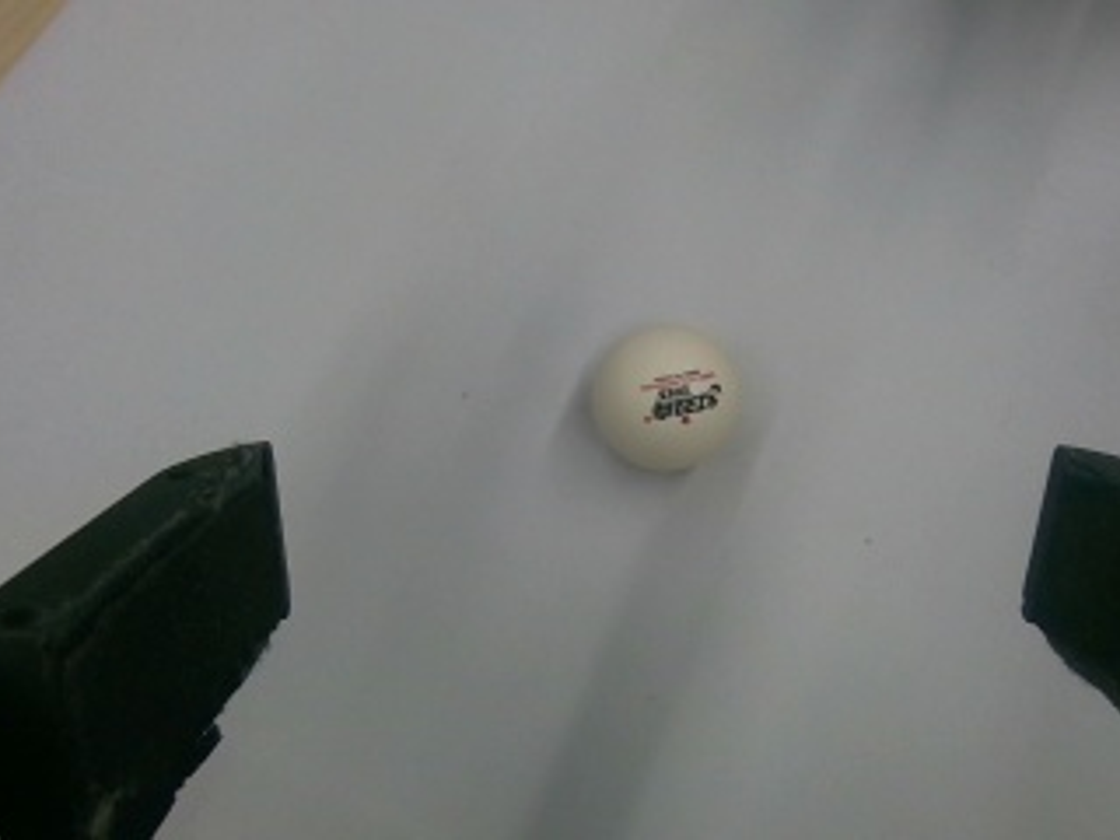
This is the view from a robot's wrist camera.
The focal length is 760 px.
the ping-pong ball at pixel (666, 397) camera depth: 19.2 cm
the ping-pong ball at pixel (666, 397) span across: 3.7 cm
